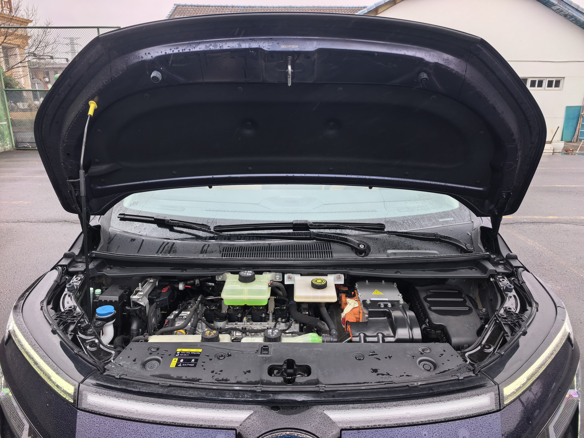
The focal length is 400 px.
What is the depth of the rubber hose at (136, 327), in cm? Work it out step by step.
Opposite edges: (132, 315), (131, 340)
Actual span ≈ 7.4 cm
Span in pixels = √((132 − 131)² + (340 − 315)²) = 25 px
Depth = focal length × actual span ÷ span in pixels = 400 × 7.4 ÷ 25 = 118.4 cm
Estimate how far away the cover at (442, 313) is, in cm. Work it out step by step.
Opposite edges: (416, 315), (478, 315)
Actual span ≈ 20.8 cm
Span in pixels = 478 − 416 = 62 px
Depth = focal length × actual span ÷ span in pixels = 400 × 20.8 ÷ 62 = 134.2 cm
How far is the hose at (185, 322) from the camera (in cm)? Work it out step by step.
Opposite edges: (156, 334), (202, 295)
Actual span ≈ 17.9 cm
Span in pixels = √((202 − 156)² + (334 − 295)²) = 60 px
Depth = focal length × actual span ÷ span in pixels = 400 × 17.9 ÷ 60 = 119.3 cm
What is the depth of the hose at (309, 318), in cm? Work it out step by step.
Opposite edges: (288, 290), (329, 333)
Actual span ≈ 17.7 cm
Span in pixels = √((329 − 288)² + (333 − 290)²) = 59 px
Depth = focal length × actual span ÷ span in pixels = 400 × 17.7 ÷ 59 = 120.0 cm
